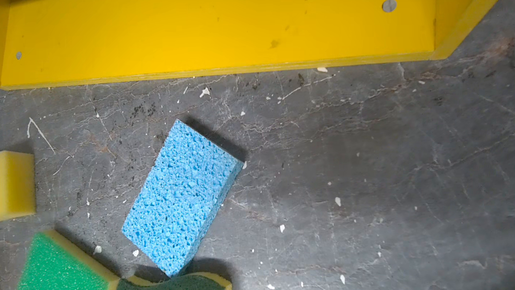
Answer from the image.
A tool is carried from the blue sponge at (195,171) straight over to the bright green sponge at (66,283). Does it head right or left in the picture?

left

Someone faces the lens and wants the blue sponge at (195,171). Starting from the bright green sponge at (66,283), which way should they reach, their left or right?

left

